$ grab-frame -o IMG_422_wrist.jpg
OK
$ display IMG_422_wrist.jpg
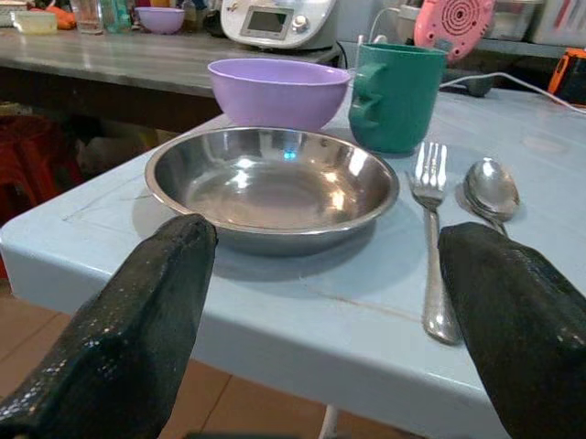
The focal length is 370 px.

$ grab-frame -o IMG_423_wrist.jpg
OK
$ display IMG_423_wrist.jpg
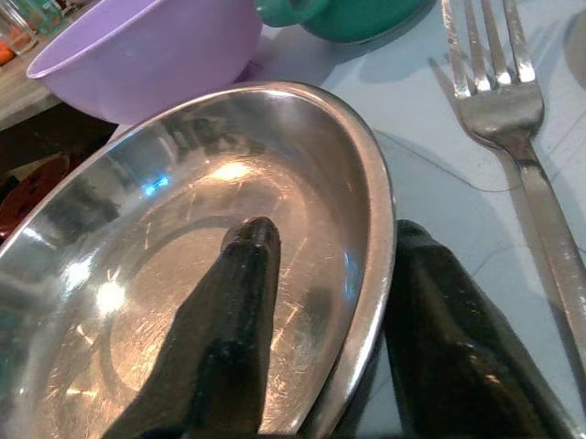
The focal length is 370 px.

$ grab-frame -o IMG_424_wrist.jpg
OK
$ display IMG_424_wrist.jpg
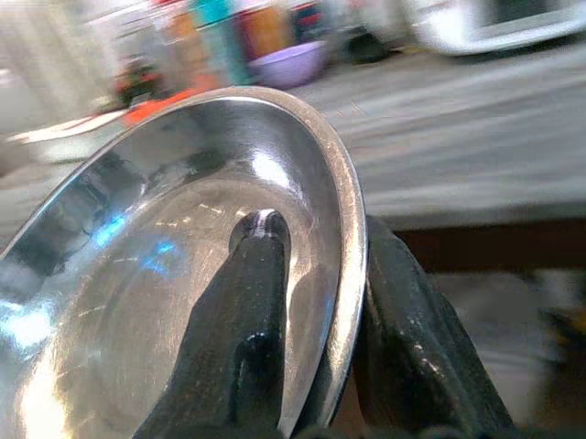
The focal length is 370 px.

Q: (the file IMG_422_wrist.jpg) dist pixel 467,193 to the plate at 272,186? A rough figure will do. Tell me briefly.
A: About 15 cm, straight-line.
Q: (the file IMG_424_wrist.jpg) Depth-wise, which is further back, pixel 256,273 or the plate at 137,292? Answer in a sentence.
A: It's the plate at 137,292.
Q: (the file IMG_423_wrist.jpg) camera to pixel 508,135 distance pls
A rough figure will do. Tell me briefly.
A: Roughly 11 cm from the viewpoint.
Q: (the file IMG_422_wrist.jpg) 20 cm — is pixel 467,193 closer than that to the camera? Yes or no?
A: No
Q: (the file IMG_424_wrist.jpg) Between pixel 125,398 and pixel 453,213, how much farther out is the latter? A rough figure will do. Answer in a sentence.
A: My estimate is 12 cm.
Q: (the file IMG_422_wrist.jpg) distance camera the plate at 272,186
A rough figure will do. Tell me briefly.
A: Around 28 cm.
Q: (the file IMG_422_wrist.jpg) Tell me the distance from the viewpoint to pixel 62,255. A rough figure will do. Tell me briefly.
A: Maybe 19 cm.
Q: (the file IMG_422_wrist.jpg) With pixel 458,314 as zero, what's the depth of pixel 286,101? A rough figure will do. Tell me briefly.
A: 22 cm.
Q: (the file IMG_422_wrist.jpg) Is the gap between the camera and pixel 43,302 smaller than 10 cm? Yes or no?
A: No
